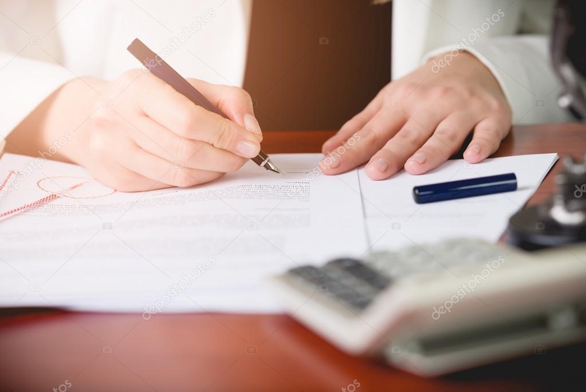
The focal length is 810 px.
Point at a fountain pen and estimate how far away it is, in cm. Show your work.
Location: (184, 88)
Opposite edges: (132, 43), (281, 173)
Apparent span = √((281 − 132)² + (173 − 43)²) = 198 px
Actual span ≈ 12.4 cm
Distance = focal length × actual span / apparent span = 810 × 12.4 / 198 = 50.7 cm
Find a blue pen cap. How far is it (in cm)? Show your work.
Location: (464, 188)
Opposite edges: (413, 195), (516, 181)
Apparent span = √((516 − 413)² + (195 − 181)²) = 104 px
Actual span ≈ 5.9 cm
Distance = focal length × actual span / apparent span = 810 × 5.9 / 104 = 46.0 cm
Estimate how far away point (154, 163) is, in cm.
50.3
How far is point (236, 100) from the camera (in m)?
0.521
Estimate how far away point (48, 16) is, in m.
0.697
